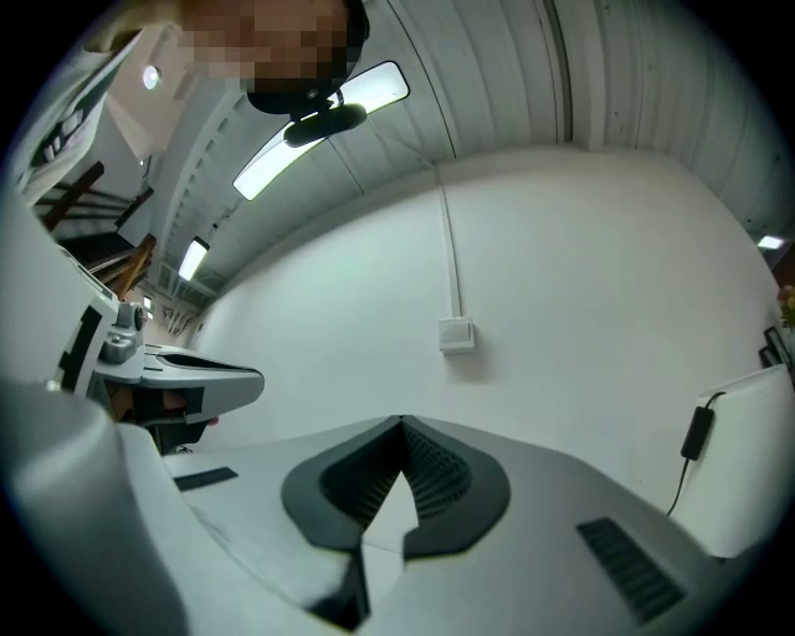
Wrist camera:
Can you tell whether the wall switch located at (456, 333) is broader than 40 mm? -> Yes.
